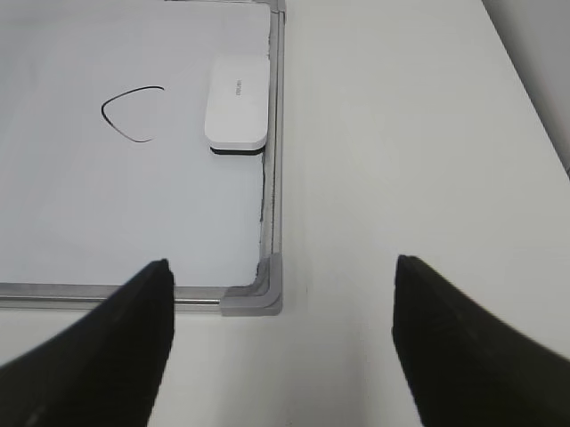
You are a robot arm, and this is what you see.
Q1. fingertips to the curved black stroke under 20 centimetres?
A1. no

